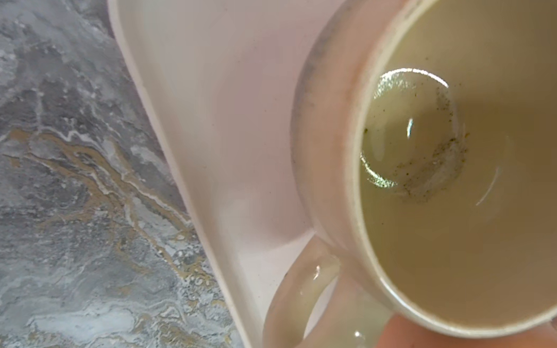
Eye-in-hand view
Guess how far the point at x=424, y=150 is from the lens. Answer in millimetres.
142mm
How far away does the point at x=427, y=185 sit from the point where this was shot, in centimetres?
14.1cm
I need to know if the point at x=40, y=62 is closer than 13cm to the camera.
no
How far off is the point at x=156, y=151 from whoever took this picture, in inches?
6.6in
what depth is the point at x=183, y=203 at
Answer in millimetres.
170mm
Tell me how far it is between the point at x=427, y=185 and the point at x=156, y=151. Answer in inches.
4.5in
